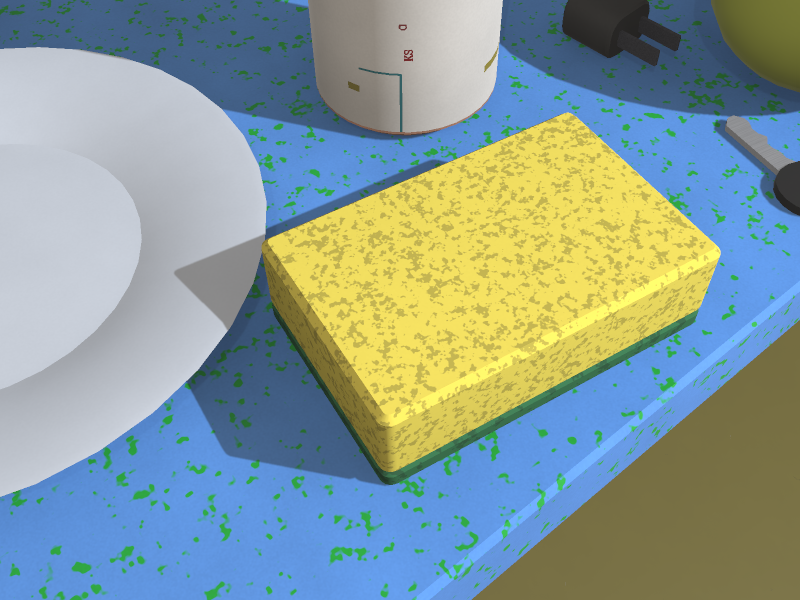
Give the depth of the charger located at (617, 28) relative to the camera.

340 mm

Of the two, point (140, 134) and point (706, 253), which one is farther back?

Point (140, 134)

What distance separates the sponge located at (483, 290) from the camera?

241 mm

